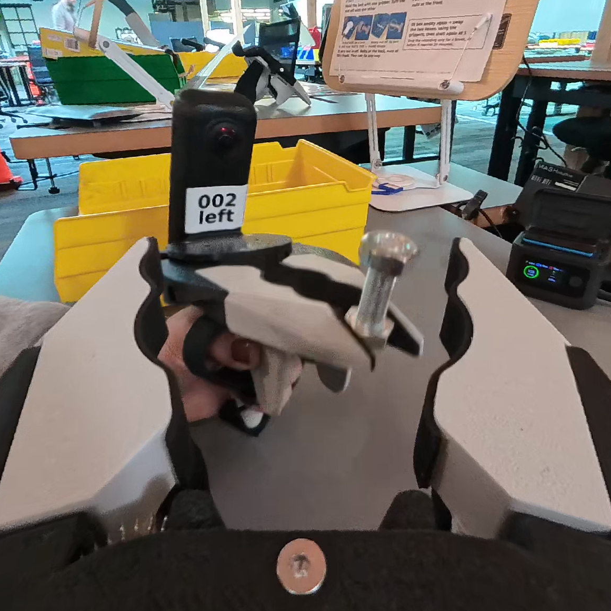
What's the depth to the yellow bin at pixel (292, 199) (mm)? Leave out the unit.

379

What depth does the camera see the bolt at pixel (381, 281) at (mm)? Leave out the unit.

137

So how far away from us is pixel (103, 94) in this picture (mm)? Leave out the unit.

963

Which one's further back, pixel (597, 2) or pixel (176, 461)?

pixel (597, 2)

